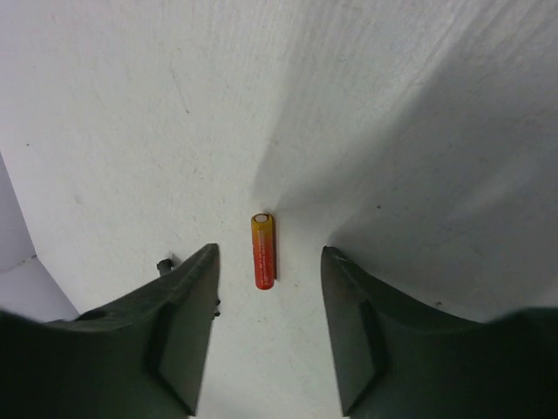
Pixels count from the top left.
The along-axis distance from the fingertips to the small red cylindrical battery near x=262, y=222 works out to 0.017 m.
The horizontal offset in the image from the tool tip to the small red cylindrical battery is 0.004 m left.
